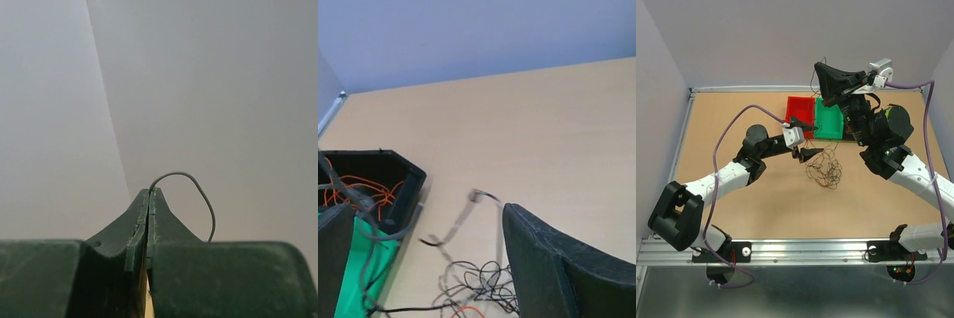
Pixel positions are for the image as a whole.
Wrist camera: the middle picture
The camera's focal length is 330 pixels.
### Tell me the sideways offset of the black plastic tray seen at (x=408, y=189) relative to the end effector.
Left: 4.0cm

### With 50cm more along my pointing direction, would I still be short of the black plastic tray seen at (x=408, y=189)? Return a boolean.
False

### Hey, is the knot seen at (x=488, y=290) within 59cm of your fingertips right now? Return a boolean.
True

